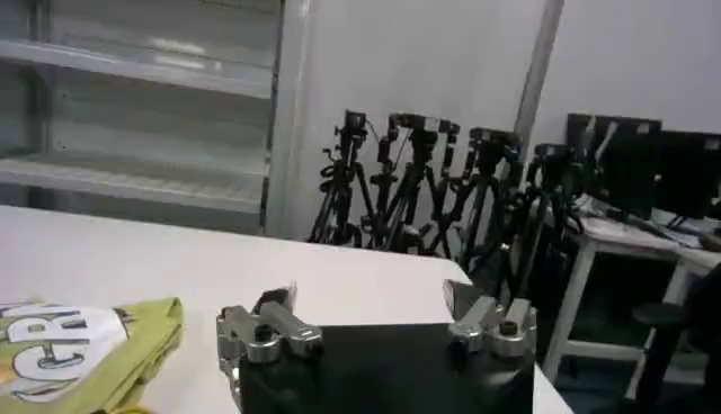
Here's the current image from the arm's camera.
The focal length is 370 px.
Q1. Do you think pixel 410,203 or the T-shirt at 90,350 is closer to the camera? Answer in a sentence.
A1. The nearer to the camera, of pixel 410,203 and the T-shirt at 90,350, is the T-shirt at 90,350.

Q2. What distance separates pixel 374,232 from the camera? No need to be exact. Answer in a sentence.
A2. From the look of it, pixel 374,232 is 1.4 meters from the camera.

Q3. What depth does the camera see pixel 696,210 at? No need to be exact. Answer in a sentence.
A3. From the viewpoint of this photo, pixel 696,210 is 1.5 meters away.

